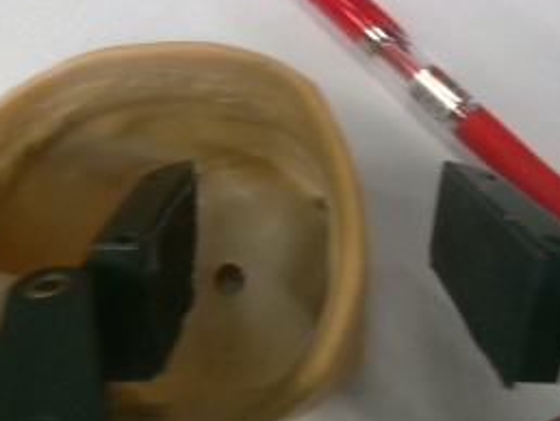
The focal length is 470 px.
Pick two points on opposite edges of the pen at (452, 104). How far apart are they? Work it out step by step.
True size ≈ 1.1 cm
Endpoints: (439, 119), (464, 92)
Apparent size = √((464 − 439)² + (119 − 92)²) = 37 px
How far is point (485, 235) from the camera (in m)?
0.08
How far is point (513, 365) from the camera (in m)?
0.07
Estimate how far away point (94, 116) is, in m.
0.10
